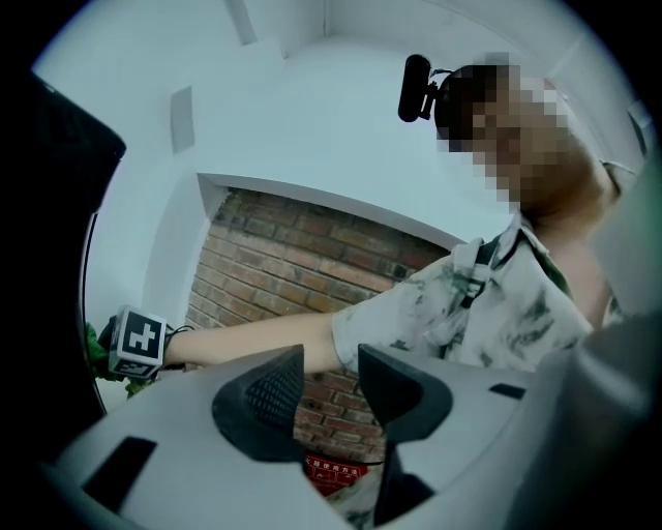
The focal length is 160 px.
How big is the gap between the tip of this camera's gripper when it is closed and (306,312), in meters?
0.39

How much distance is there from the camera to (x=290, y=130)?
385mm

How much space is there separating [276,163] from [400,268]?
48.9 centimetres

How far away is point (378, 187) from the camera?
35.5 cm

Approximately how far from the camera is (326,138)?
37.8cm

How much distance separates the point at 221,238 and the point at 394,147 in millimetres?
665

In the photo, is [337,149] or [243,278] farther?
[243,278]

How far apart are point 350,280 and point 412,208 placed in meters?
0.27

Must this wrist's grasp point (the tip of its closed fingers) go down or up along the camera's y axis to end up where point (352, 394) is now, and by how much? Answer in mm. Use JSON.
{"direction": "down", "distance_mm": 379}

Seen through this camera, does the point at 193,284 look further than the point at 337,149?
Yes

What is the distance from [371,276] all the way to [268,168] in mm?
442

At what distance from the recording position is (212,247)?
520 millimetres

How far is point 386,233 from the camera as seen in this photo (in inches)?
19.44

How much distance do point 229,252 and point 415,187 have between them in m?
0.63

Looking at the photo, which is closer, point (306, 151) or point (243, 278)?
point (306, 151)

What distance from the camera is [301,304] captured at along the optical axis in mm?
480

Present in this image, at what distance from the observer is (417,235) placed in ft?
1.38

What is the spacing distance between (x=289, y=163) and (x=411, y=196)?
33.4cm

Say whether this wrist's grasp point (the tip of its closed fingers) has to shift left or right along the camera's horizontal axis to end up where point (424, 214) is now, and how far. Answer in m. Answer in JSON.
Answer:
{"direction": "right", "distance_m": 0.225}

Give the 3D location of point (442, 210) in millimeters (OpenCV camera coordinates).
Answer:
(290, -145, 345)

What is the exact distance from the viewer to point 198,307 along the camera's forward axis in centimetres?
49.0

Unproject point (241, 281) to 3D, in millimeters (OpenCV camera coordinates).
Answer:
(-311, 53, 497)

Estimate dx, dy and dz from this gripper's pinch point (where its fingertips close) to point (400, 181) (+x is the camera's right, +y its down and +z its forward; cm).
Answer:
(17.3, -27.2, 24.6)

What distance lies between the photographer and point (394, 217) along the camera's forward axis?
376 millimetres

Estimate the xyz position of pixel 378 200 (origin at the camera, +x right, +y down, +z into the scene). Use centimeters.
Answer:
(11.4, -15.9, 35.2)
